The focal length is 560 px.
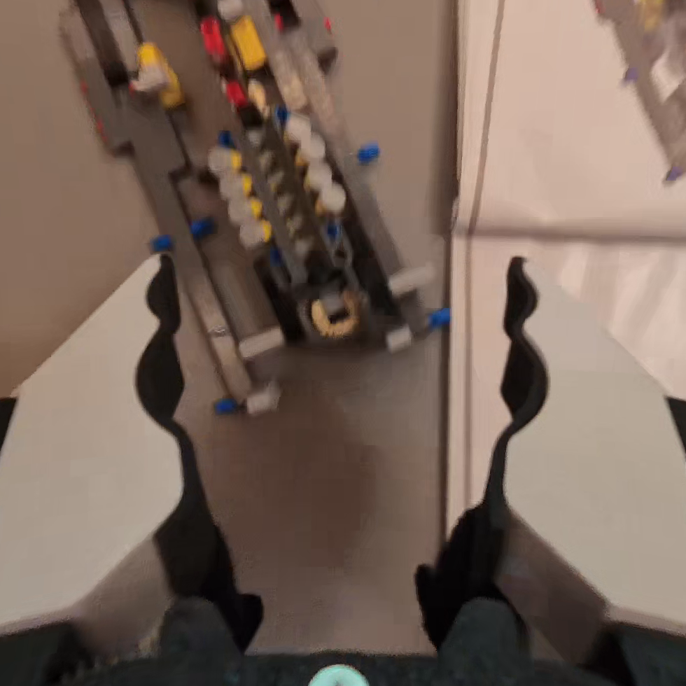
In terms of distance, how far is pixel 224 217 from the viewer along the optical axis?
0.21 m

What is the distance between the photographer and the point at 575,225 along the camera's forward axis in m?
0.19

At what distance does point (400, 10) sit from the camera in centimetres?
20.2

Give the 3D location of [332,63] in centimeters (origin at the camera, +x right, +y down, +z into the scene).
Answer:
(-0.4, -10.5, 20.4)

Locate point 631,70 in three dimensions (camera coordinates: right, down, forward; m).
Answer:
(0.100, -0.095, 0.190)

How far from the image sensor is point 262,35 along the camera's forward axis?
0.19 metres

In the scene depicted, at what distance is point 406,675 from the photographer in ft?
0.17

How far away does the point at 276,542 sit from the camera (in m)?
0.21

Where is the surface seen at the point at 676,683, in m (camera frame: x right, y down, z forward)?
(0.032, 0.033, 0.056)

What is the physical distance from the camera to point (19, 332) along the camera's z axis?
21.2 centimetres

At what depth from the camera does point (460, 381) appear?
8.04 inches

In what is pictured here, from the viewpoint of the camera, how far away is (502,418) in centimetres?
20.5
